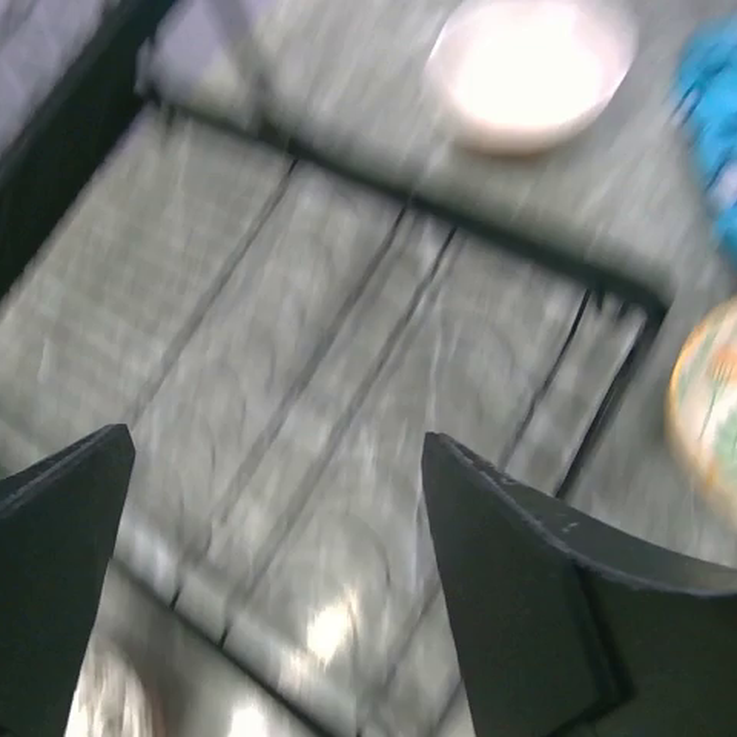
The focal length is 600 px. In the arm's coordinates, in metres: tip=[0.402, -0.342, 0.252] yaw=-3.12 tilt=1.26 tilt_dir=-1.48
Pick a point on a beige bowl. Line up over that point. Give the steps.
Beige bowl: at (521, 72)
Where the gripper would land: (378, 538)
Gap right in the image ≈ 0.117 m
Gap up in the image ≈ 0.317 m
Image right, in the arm's axes = (cos(yaw), sin(yaw)) = (cos(-3.12), sin(-3.12)) = (-1.000, -0.022)
Image up, in the arm's axes = (-sin(yaw), cos(yaw)) = (0.022, -1.000)
Move = gap right × image right + gap up × image up = 0.117 × (-1.000, -0.022) + 0.317 × (0.022, -1.000) = (-0.110, -0.320) m
Target = tip + move = (0.402, -0.342) + (-0.110, -0.320) = (0.292, -0.662) m
Distance to move = √((-0.110)² + (-0.320)²) = 0.338 m
Lined up before moving (within 0.02 m)? 0.338 ≥ 0.02, so no
